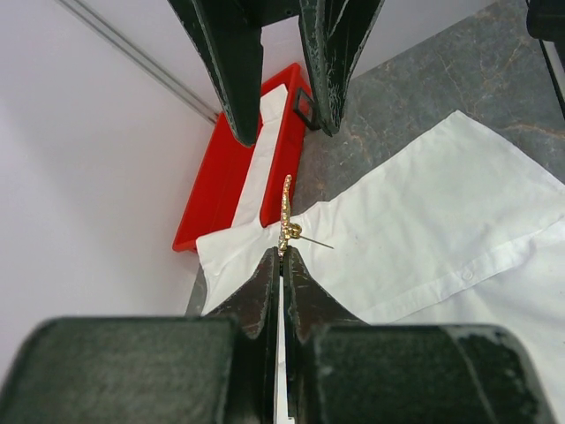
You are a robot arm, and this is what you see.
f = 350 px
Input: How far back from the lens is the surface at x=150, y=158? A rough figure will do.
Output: About 32 in.
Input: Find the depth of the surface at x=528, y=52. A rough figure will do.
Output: About 19 in.
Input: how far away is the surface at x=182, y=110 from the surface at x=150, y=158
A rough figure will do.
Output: About 7 in.
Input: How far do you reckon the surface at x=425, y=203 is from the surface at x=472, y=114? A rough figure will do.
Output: About 6 in.
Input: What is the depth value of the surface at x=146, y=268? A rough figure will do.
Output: About 29 in.
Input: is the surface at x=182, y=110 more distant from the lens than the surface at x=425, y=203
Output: Yep.
